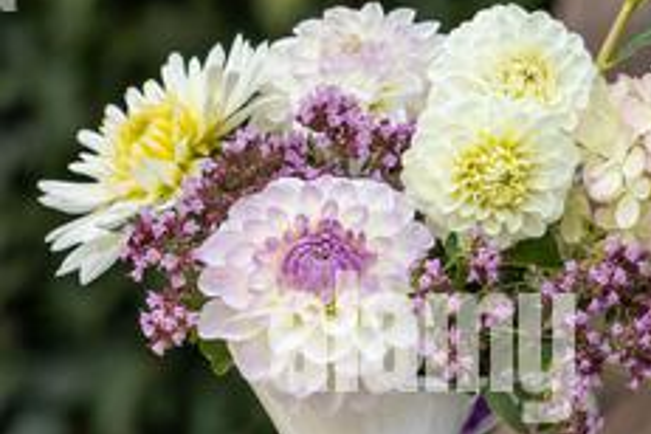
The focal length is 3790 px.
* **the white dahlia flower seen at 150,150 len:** 0.14 metres
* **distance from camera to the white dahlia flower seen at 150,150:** 1.82 metres
